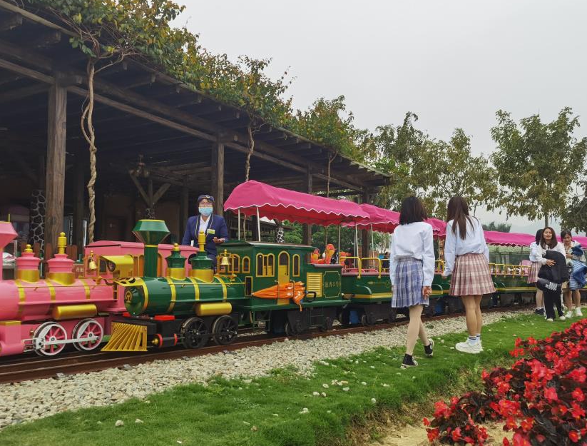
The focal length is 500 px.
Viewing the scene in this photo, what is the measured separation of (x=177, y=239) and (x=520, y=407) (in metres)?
20.5

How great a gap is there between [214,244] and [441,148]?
19993 millimetres

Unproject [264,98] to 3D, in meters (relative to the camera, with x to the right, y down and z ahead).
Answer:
(-0.78, -3.32, 13.55)

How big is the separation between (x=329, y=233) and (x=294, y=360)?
109 feet

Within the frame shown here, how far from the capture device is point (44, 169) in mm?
15941

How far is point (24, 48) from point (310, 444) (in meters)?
9.47

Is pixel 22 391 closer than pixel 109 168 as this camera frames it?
Yes

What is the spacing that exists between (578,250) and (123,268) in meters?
10.7

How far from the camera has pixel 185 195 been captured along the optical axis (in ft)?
69.1

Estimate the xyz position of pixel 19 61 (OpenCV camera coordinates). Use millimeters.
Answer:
(-5567, -3285, 10278)

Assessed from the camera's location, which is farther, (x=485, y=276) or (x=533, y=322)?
(x=533, y=322)

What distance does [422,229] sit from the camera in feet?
20.6

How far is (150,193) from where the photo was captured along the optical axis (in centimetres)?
1920

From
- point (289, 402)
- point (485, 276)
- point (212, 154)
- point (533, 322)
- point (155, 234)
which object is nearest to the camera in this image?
point (289, 402)

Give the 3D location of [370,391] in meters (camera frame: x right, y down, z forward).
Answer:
(0.77, 1.67, 4.91)

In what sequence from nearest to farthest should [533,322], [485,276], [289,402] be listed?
[289,402] → [485,276] → [533,322]

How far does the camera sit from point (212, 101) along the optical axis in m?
12.6

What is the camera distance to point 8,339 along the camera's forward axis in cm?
635

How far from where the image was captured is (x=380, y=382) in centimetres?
529

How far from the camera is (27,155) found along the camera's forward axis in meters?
16.4

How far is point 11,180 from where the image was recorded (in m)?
17.3

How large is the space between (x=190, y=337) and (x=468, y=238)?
165 inches

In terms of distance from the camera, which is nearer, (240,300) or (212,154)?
(240,300)
